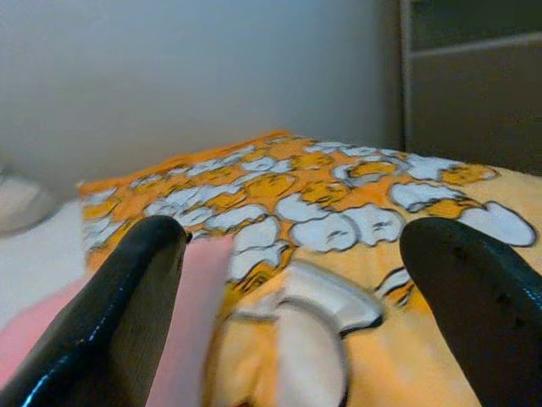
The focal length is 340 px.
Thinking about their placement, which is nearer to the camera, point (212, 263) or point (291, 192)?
point (212, 263)

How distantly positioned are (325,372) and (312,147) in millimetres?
855

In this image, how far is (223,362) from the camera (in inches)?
13.17

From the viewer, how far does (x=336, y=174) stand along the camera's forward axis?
2.685 ft

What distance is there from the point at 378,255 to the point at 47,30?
3.488ft

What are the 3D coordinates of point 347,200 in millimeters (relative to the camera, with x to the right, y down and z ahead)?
(151, -3, 677)

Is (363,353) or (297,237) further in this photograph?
(297,237)

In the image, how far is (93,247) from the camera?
0.73 meters

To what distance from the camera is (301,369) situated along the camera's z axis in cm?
27.0

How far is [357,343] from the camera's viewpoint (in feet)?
0.82

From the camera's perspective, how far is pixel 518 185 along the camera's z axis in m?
0.60

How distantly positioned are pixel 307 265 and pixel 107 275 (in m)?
0.26

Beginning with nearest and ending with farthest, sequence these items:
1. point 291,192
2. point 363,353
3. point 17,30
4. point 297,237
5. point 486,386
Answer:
point 486,386
point 363,353
point 297,237
point 291,192
point 17,30

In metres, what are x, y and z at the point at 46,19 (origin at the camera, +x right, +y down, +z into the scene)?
(-0.618, -0.505, 0.955)

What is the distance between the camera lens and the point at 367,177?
2.487ft

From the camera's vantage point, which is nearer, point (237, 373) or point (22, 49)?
point (237, 373)

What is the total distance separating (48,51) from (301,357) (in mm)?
1107

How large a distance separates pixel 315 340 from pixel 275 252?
299mm

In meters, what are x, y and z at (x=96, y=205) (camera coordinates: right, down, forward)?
(-0.474, 0.009, 0.944)

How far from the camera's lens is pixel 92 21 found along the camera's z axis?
39.43 inches

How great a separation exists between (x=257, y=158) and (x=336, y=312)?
82.4 cm

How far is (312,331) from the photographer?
27.5 cm

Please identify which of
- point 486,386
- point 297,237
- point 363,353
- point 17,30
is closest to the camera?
point 486,386
